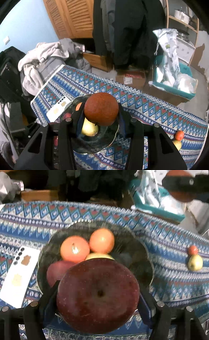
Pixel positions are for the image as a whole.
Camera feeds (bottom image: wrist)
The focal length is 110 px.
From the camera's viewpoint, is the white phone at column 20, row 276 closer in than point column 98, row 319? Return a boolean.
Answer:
false
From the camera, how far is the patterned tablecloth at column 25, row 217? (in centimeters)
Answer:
27.6 centimeters
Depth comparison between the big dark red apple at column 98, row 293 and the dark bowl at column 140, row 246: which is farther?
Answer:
the dark bowl
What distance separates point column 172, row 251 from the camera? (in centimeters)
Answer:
33.4 centimeters
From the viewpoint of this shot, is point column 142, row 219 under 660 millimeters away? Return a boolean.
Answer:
true
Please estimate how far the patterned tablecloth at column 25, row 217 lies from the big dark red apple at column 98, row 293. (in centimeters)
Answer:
35.4 centimeters
